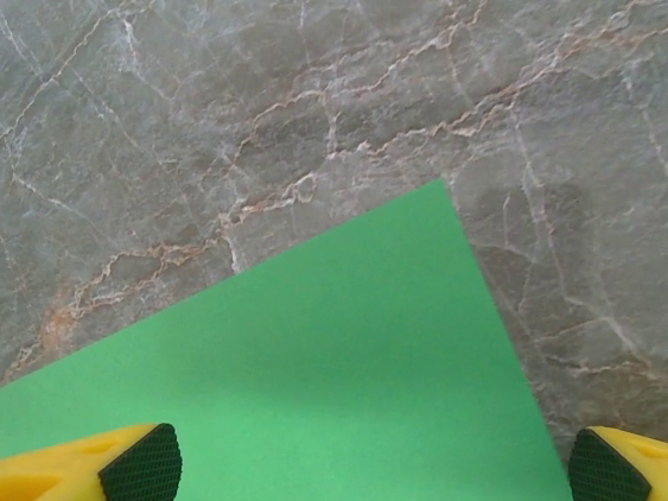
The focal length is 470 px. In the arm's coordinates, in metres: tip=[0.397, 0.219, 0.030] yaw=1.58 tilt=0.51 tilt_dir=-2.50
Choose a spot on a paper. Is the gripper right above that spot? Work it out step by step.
Paper: at (345, 394)
Spot straight below the gripper: (390, 425)
Offset right in the image: about -0.011 m
Offset up in the image: about 0.006 m
Image right, in the arm's axes = (cos(yaw), sin(yaw)) = (cos(1.58), sin(1.58)) = (-0.009, 1.000)
Image up, in the arm's axes = (-sin(yaw), cos(yaw)) = (-1.000, -0.009)
Move = offset right * image right + offset up * image up = -0.011 * (-0.009, 1.000) + 0.006 * (-1.000, -0.009) = (-0.006, -0.011) m
Goal = tip + move = (0.397, 0.219) + (-0.006, -0.011) = (0.391, 0.208) m
Length of the move = sqrt((-0.006)^2 + (-0.011)^2) = 0.013 m
Lined up (within 0.02 m)? 0.013 < 0.02, so yes
